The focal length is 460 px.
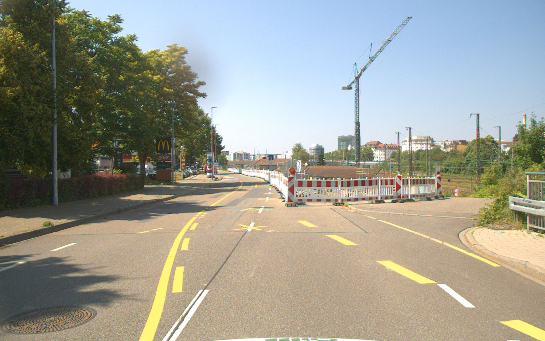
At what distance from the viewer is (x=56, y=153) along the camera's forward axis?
58.6ft

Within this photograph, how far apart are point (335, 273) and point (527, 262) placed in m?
2.99

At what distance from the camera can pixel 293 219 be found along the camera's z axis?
13.9 m

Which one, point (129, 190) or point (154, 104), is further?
point (154, 104)

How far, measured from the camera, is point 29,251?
8874 millimetres

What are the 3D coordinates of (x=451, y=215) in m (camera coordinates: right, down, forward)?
(5.44, 1.42, 14.30)

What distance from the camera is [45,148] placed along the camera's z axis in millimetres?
18225

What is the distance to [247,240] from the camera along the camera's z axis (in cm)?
970

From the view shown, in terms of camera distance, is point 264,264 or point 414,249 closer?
point 264,264

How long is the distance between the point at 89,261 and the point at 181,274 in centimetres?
218

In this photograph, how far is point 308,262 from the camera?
7413 millimetres

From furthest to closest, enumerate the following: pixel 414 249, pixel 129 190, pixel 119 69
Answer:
pixel 119 69
pixel 129 190
pixel 414 249

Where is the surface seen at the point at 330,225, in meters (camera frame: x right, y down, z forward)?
(1.44, 1.48, 12.32)

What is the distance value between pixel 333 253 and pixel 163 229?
541cm

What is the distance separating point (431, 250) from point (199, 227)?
606cm

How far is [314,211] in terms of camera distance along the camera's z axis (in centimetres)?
1637

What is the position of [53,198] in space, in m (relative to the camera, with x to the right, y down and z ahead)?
(-8.76, 1.15, 17.94)

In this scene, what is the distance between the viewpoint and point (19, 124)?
1526 centimetres

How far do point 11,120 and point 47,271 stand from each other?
10.3 m

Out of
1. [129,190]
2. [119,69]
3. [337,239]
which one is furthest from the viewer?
[119,69]

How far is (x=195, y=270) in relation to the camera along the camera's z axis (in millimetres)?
6814

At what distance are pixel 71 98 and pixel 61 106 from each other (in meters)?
0.69

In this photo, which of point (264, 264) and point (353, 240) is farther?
point (353, 240)
